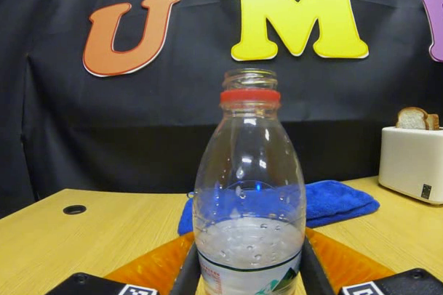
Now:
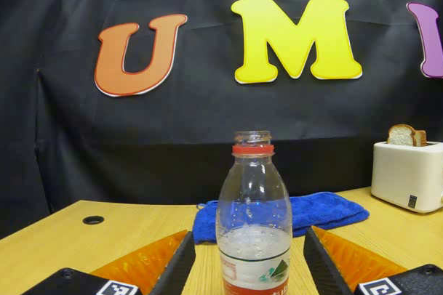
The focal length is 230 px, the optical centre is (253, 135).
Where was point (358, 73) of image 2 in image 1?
[364, 53]
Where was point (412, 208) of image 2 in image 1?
[425, 199]
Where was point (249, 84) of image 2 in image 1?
[247, 62]
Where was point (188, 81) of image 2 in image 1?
[180, 59]
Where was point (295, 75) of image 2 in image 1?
[297, 52]
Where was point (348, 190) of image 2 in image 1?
[354, 179]
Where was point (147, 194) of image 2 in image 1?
[134, 182]
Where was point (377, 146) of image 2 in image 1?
[385, 130]
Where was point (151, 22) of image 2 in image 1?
[144, 1]
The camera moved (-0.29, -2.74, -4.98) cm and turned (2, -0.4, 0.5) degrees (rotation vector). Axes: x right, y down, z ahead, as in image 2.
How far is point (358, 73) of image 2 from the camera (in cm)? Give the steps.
Same point in image 1: (364, 53)
Lens distortion: too large to triangulate
Depth by eye ≈ 52.9 cm
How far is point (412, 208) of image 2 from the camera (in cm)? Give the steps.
Same point in image 1: (425, 199)
Lens distortion: too large to triangulate
Depth by eye ≈ 36.9 cm
